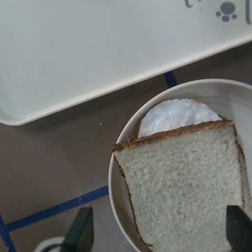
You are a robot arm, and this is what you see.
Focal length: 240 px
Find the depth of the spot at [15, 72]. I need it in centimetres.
27.2cm
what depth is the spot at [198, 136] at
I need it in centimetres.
20.6cm
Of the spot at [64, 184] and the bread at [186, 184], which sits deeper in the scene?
the spot at [64, 184]
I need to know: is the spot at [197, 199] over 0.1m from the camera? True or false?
true
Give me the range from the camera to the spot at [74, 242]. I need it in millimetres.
120mm
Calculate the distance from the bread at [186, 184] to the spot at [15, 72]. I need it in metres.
0.214m
